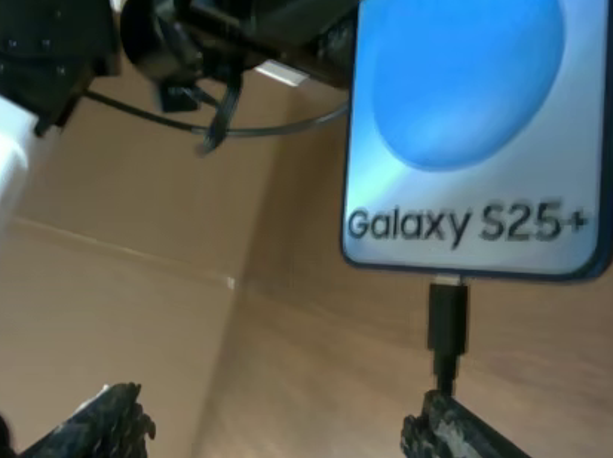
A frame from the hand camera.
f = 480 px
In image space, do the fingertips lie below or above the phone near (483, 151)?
below
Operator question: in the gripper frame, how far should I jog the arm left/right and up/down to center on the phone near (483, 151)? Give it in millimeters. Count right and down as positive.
+51, -40
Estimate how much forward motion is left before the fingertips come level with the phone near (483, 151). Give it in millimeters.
47
